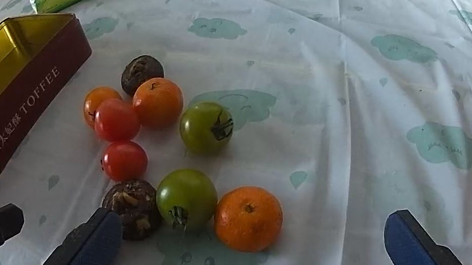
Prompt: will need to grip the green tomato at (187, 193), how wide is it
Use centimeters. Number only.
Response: 3.5

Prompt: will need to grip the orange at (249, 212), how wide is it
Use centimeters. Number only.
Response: 3.7

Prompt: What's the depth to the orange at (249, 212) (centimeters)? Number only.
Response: 16.2

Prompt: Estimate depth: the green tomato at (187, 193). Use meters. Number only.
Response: 0.166

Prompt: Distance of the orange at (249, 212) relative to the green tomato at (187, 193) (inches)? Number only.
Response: 1.4

